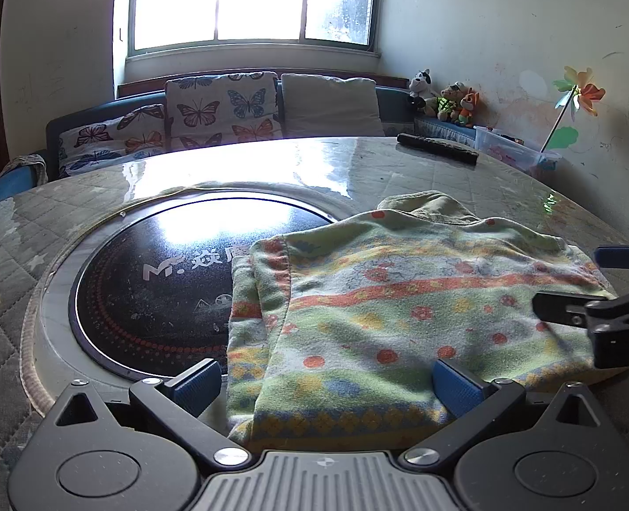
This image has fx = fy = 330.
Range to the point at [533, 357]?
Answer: 0.141 metres.
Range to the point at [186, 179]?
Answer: 0.386 metres.
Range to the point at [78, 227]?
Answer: 0.283 metres.
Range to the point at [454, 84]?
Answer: 1.856 metres.
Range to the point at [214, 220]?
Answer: 0.301 metres.
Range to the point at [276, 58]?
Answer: 2.247 metres.
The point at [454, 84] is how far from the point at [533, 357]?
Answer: 2.259 metres.
